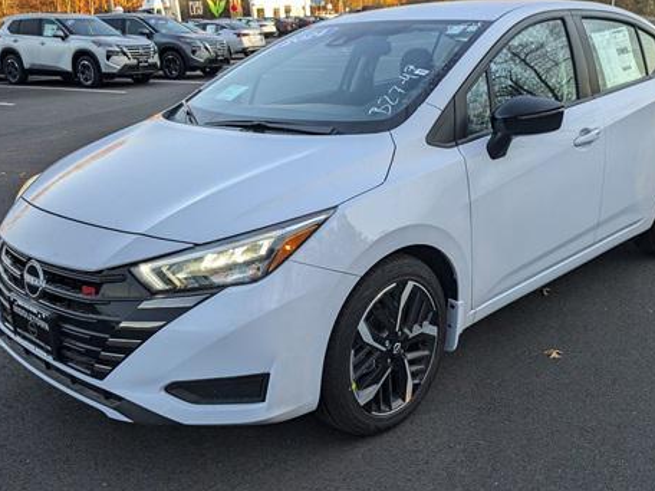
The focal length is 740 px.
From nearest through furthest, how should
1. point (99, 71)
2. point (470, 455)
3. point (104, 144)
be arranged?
point (470, 455) < point (104, 144) < point (99, 71)

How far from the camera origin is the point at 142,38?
59.9ft

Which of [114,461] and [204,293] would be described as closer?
[204,293]

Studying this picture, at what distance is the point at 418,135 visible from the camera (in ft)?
9.93

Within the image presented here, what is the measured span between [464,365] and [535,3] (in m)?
1.94

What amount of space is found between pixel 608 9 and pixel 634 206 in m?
1.17

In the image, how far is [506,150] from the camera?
323 cm

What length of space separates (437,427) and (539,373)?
2.32 feet

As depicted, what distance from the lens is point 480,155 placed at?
10.4 ft

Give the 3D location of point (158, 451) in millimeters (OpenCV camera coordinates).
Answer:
(-687, 839, 2981)

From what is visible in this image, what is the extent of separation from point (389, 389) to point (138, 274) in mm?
1160

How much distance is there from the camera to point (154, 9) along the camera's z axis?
47.5 m

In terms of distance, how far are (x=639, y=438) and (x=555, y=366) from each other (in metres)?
0.66

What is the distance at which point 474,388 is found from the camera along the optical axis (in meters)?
3.40

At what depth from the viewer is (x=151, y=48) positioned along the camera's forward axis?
17.9 m

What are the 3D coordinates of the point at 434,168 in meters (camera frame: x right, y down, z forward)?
(0.43, -0.31, 2.97)

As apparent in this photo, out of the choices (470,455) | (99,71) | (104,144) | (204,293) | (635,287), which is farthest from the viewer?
(99,71)

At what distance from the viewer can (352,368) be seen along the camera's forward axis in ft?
9.21

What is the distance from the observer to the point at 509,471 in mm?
2778

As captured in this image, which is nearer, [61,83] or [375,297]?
[375,297]

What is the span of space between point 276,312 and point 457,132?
122cm

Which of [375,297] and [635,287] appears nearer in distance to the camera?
[375,297]

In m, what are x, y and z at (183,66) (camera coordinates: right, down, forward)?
(-3.76, -4.65, 19.34)
